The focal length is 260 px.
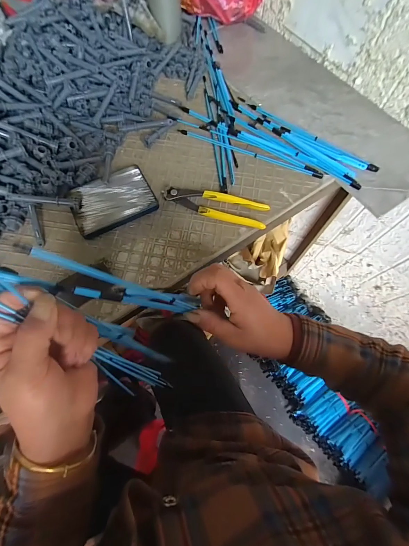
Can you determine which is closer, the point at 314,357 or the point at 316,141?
the point at 314,357

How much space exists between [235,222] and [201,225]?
0.054 metres

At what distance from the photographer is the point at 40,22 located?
0.479 meters

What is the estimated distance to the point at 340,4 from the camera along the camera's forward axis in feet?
1.567

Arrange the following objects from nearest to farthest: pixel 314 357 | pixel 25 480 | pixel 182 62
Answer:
pixel 25 480, pixel 314 357, pixel 182 62

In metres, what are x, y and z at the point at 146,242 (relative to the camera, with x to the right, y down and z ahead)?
(-0.089, -0.046, 0.405)

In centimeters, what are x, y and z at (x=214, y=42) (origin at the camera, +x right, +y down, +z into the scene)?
(2.2, -50.5, 57.9)

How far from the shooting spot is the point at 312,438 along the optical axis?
3.045ft

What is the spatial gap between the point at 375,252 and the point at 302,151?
0.408 metres

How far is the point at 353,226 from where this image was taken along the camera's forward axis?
728 mm

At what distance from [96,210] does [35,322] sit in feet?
0.913

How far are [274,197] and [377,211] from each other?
0.566 feet

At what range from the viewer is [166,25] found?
20.97 inches

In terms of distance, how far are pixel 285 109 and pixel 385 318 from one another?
66.5cm

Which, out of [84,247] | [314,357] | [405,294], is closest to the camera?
[314,357]

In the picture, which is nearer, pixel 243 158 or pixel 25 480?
pixel 25 480

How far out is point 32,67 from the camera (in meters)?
0.446

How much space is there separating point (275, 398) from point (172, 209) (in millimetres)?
886

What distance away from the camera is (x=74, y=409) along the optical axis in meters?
0.209

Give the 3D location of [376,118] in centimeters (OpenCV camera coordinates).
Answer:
(33.2, -29.7, 50.7)

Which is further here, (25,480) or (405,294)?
(405,294)

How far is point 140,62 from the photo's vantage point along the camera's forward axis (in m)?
0.518

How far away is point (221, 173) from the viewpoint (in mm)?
453
